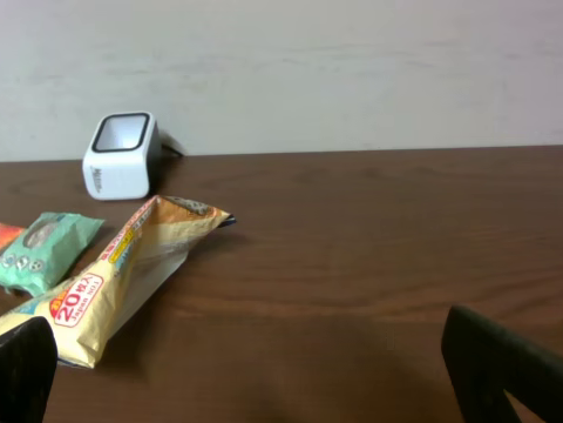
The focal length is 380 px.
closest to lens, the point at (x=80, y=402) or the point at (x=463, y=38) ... the point at (x=80, y=402)
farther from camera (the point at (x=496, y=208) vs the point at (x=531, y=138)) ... the point at (x=531, y=138)
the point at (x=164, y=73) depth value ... 55.7 centimetres
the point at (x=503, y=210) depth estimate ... 45.0 centimetres
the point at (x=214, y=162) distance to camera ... 59.5 centimetres
